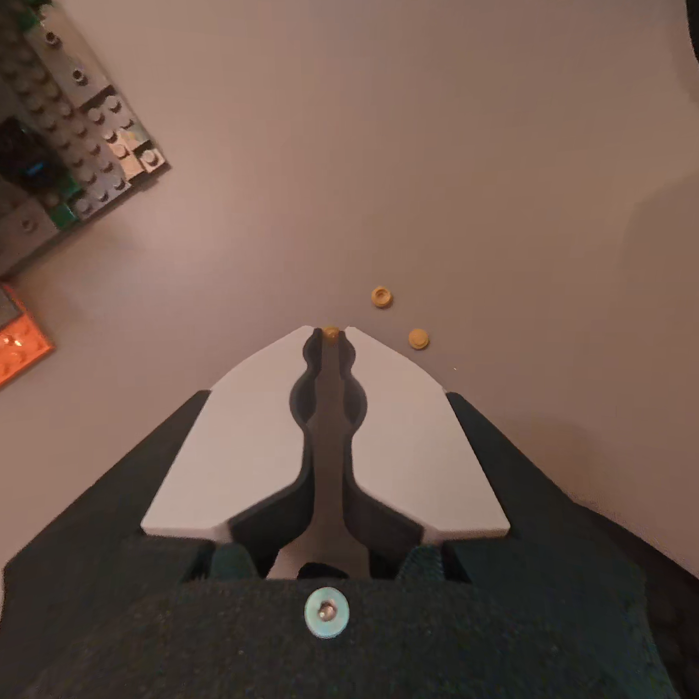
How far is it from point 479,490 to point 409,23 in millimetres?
171

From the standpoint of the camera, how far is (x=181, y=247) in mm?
146

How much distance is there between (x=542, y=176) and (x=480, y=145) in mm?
28

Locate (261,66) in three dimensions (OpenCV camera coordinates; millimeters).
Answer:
(-35, -110, 146)

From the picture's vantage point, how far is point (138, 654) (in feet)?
0.140

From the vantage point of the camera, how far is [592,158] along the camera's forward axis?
0.152 m

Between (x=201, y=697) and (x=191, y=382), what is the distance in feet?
0.398

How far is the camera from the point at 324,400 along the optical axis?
0.150 meters

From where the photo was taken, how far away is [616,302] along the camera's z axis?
0.504ft

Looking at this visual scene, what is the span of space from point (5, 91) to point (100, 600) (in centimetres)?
18.3

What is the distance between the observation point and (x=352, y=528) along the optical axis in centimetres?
7.4

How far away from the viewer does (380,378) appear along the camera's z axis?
100 millimetres

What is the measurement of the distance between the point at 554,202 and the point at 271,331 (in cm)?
12.4

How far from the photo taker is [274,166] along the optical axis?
14.7 centimetres

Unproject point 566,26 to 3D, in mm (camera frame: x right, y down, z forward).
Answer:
(83, -124, 150)

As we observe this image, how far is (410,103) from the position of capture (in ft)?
0.487

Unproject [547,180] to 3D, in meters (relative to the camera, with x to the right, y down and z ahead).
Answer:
(0.077, -0.066, 0.151)
